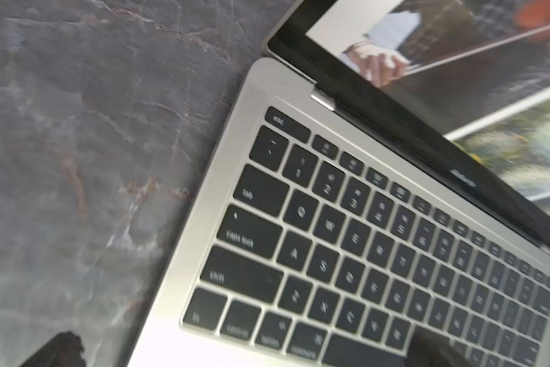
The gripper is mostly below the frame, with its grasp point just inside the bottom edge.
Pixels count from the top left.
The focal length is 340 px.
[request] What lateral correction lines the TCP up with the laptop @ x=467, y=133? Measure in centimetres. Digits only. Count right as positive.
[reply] 12
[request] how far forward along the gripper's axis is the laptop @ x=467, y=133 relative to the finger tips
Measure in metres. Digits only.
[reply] 0.10
